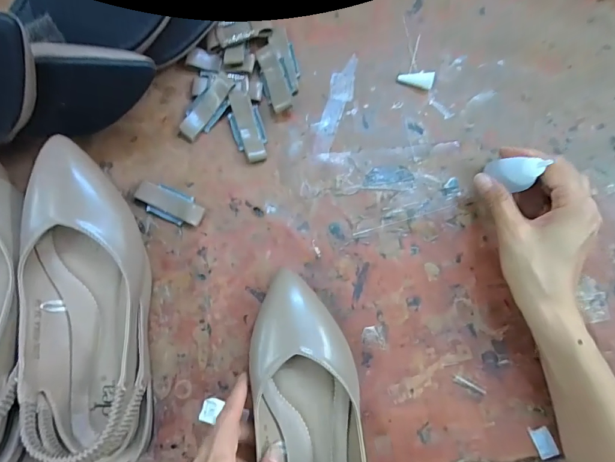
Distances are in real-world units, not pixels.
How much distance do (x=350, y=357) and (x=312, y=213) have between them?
0.422 ft

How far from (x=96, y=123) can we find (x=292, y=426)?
1.060 ft

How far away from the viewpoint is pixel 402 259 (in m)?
0.346

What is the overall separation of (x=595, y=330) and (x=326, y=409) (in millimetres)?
246

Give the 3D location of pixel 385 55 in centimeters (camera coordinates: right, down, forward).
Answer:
(7.6, -17.2, 37.4)

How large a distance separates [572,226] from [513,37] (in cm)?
21.2

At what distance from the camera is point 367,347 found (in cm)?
33.2

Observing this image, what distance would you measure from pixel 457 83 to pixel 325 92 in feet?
0.419

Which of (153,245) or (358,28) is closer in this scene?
(153,245)

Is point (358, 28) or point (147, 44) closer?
point (147, 44)

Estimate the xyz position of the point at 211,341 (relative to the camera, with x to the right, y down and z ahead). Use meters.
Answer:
(-0.086, 0.098, 0.324)

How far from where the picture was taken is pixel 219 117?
0.348 m

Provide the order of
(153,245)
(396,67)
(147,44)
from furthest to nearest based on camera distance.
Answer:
1. (396,67)
2. (153,245)
3. (147,44)

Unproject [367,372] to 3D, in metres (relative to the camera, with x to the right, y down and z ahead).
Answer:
(0.051, 0.122, 0.329)

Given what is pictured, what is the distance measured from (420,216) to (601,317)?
176 millimetres

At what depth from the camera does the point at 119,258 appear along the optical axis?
263 millimetres

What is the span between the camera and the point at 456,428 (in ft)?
1.069

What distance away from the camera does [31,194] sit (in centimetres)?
25.8

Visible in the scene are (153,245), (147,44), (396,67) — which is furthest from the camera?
(396,67)

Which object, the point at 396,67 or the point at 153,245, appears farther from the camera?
the point at 396,67

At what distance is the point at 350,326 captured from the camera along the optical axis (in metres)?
0.333

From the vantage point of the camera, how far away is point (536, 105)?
0.381 m

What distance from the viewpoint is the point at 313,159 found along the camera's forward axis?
0.355m
